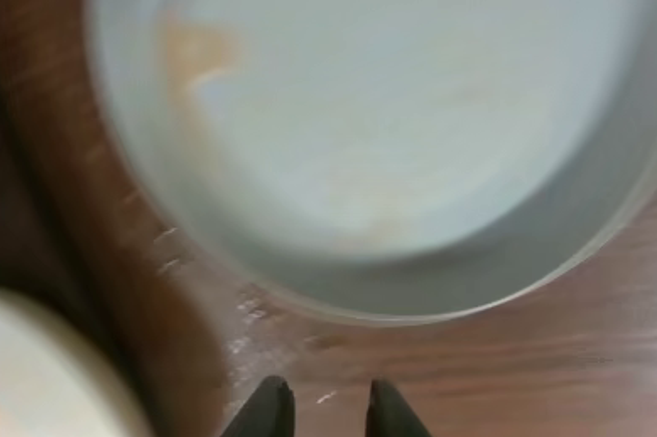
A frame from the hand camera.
- From where the fingers are now, what move reaches the white plate at (x=16, y=427)? Give all three directions. Report lengths in centimetres. Answer in a sentence.
- Head 18.1 cm left, 17.9 cm down and 16.1 cm forward.
